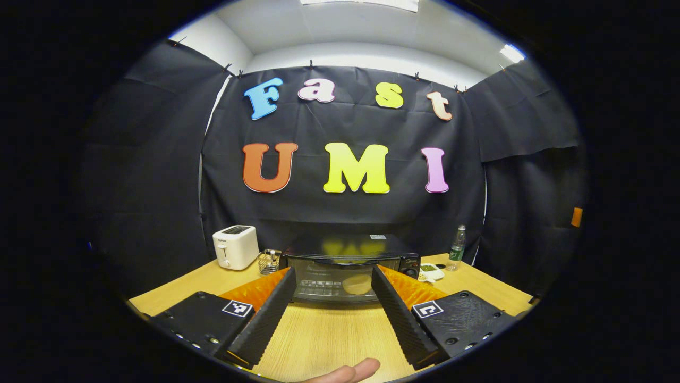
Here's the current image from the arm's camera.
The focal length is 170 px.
[request] The black electric oven at pixel (350, 254) and the white toaster at pixel (235, 247): which of them is farther from the lens?
1) the white toaster
2) the black electric oven
[reply] 1
[request] What's the distance to the round pale bun at pixel (357, 284) from the camera position?
1) 186 mm
2) 381 mm
[reply] 2
[request] Given pixel (281, 294) and pixel (240, 105), return the one closer to the camera.
1) pixel (240, 105)
2) pixel (281, 294)
[reply] 2
